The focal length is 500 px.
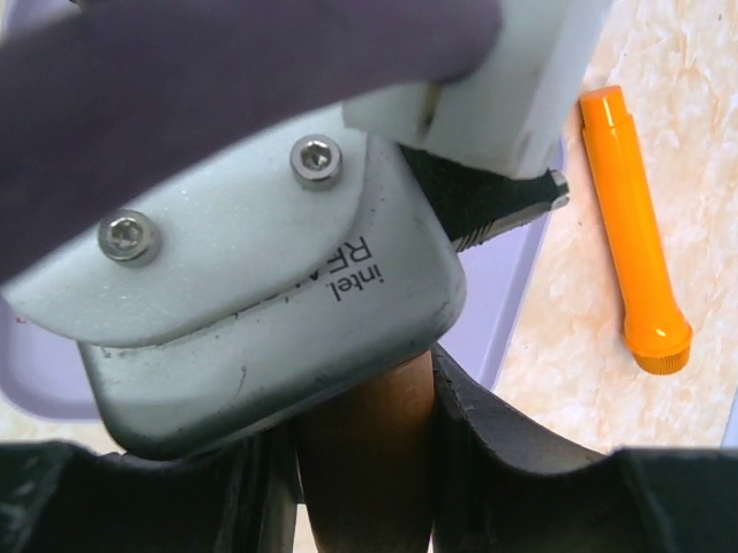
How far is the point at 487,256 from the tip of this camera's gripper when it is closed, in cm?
21.1

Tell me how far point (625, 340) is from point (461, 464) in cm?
42.6

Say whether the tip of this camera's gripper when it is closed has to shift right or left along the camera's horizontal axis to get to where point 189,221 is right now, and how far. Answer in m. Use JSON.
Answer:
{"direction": "left", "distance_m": 0.018}

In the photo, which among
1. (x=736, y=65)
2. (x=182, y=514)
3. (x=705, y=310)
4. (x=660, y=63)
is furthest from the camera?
(x=705, y=310)

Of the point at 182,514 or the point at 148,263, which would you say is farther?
the point at 148,263

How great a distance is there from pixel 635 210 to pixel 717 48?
141mm

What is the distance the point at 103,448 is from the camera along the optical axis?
0.956 ft

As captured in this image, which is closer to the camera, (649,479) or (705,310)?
(649,479)

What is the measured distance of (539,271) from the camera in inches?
14.36

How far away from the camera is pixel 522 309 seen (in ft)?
1.22

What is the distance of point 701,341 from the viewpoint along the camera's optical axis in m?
0.46

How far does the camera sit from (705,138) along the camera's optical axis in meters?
0.38

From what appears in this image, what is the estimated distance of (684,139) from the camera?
375mm

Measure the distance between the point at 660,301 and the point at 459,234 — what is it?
0.38 meters

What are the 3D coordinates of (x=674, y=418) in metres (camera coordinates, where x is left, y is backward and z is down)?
(-0.305, -0.487, 0.142)

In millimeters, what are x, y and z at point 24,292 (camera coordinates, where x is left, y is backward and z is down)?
(36, -52, 2)

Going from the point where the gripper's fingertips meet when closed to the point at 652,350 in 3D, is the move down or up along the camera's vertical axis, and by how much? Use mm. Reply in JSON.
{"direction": "down", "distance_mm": 37}

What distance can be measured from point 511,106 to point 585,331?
1.303ft

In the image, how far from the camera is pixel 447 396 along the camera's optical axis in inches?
3.72

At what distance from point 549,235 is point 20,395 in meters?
0.34

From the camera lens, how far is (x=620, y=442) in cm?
46.9

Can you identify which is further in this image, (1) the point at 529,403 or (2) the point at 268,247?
(1) the point at 529,403

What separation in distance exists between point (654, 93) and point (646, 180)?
6.7 cm

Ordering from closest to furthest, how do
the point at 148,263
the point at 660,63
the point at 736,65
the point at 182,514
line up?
the point at 182,514 → the point at 148,263 → the point at 660,63 → the point at 736,65

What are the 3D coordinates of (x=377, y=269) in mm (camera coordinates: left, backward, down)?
(-1, -55, -1)

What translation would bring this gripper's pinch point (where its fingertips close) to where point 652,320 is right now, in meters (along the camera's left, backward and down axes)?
(-0.221, -0.231, 0.013)

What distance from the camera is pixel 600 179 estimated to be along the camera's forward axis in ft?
1.12
